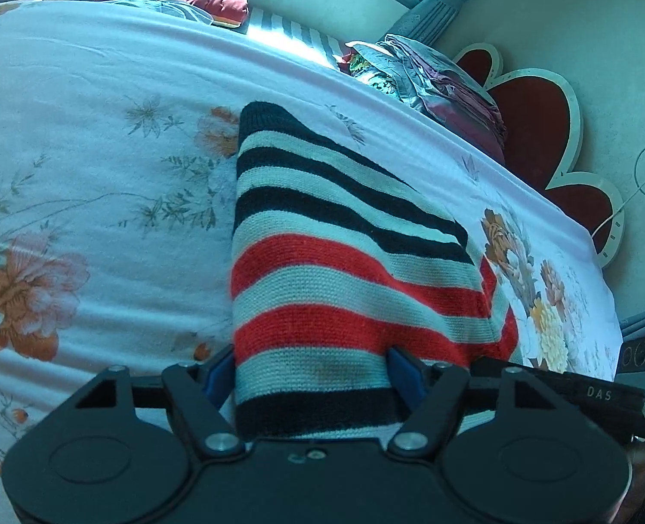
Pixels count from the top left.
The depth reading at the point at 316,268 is 13 cm.
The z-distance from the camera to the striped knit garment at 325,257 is 13 cm.
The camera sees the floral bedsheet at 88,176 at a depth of 15 cm.
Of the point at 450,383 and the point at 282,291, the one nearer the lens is the point at 450,383.
